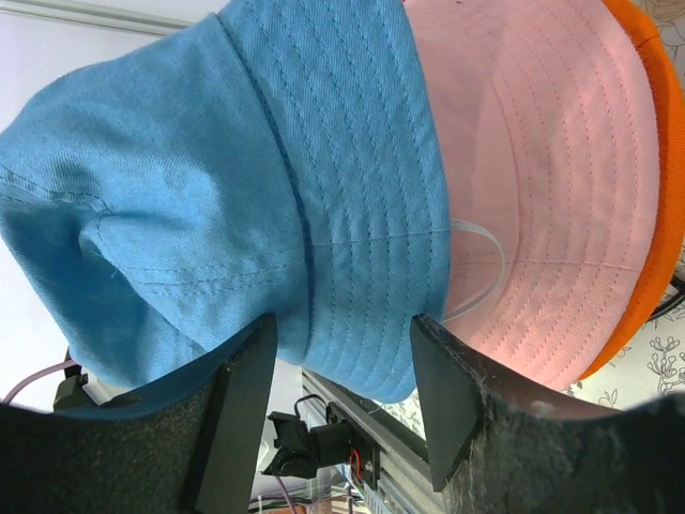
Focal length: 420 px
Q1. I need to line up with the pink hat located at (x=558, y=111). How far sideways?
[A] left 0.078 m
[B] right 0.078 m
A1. B

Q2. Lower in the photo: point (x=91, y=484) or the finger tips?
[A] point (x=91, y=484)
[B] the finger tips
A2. A

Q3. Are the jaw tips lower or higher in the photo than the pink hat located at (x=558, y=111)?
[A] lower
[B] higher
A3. A

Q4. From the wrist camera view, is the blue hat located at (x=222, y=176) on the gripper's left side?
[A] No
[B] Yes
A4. B

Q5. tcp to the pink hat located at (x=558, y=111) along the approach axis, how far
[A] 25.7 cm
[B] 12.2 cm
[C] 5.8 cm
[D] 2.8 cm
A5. C

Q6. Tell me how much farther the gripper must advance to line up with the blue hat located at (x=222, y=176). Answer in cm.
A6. 0.8 cm

